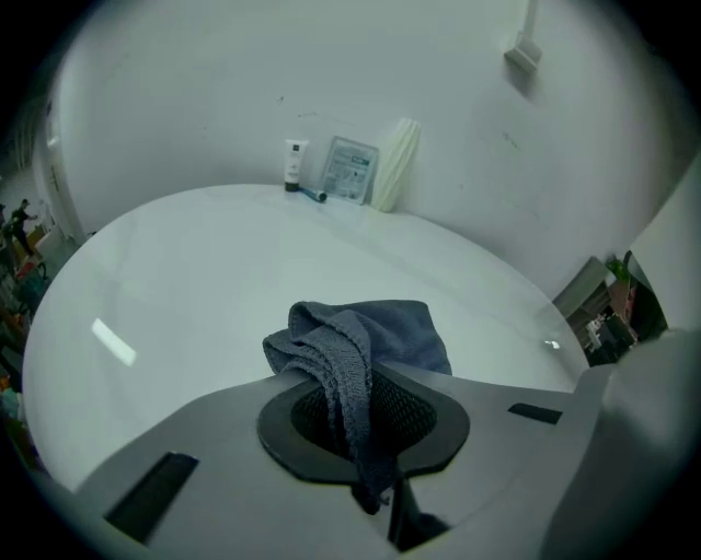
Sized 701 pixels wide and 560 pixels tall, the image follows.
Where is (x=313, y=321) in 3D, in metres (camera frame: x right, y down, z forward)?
(-0.028, 0.030, 0.112)

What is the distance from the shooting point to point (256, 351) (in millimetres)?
113

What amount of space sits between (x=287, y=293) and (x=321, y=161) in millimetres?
371

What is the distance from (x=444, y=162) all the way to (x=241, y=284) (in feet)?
1.625

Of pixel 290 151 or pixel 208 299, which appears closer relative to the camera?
pixel 208 299

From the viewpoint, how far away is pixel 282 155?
350 millimetres

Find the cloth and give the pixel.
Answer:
[383,334]

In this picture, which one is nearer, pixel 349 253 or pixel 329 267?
pixel 329 267

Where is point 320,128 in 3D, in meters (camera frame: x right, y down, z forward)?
(-0.078, -0.359, 0.309)

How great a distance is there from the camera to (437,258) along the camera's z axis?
291 millimetres

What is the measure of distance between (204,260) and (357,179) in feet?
1.165

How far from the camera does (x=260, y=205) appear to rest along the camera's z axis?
27.5cm

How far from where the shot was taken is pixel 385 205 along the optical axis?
37.2 centimetres

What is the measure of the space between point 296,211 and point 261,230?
8.8 centimetres

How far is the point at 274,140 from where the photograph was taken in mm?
324

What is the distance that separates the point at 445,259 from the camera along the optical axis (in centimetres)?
29.5

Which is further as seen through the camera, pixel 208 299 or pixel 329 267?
pixel 329 267

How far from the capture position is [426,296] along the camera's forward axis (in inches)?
8.09
